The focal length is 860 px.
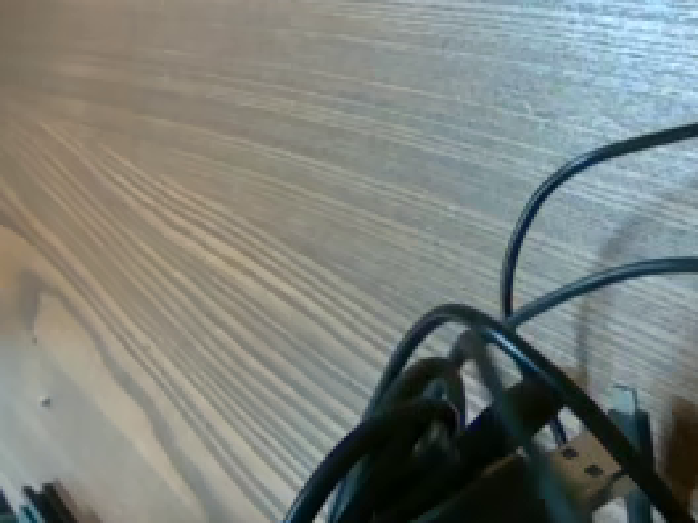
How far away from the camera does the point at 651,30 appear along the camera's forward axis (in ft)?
0.754

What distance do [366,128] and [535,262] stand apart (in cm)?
9.6

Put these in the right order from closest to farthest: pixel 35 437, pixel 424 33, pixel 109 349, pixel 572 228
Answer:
pixel 572 228, pixel 424 33, pixel 109 349, pixel 35 437

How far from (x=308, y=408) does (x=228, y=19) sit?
0.186 m

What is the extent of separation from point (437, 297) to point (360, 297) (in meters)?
0.041

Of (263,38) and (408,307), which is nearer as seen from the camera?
(408,307)

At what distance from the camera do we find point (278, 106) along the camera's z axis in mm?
370

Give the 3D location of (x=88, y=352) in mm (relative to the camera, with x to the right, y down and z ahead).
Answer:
(-160, 57, 530)

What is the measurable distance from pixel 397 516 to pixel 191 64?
1.135 feet

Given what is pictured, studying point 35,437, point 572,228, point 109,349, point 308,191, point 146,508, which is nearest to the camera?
point 572,228

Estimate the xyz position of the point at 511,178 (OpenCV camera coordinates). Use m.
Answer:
(0.051, -0.026, 0.268)

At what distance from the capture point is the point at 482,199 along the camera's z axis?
27.6 cm

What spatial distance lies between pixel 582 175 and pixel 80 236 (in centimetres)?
38.1

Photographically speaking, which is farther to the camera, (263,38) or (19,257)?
(19,257)

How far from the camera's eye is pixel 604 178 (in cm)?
24.0

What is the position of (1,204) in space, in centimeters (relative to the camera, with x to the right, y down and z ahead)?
(-27.0, -4.4, 67.5)

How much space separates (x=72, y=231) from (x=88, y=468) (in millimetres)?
152

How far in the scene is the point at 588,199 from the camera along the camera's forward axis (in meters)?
0.244

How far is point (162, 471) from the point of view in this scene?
1.475 ft

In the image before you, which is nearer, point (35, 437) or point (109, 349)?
point (109, 349)

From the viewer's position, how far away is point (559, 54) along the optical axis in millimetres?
254

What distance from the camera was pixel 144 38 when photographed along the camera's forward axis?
0.477 m

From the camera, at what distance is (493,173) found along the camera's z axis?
0.274 meters
